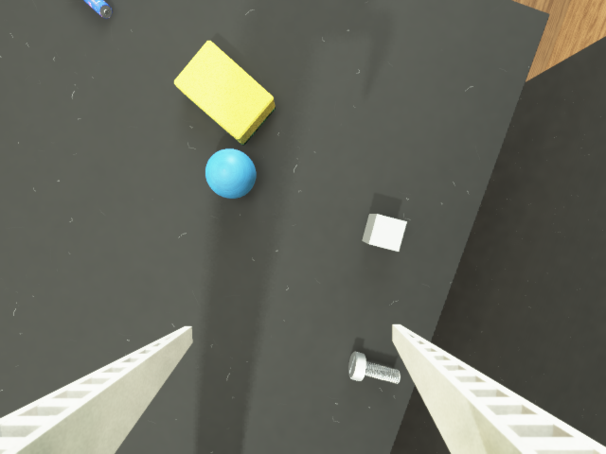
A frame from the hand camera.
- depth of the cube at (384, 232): 0.353 m
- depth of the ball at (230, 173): 0.323 m
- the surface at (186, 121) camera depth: 0.383 m
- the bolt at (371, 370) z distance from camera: 0.383 m
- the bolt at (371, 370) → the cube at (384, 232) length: 0.207 m
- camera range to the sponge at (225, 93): 0.346 m
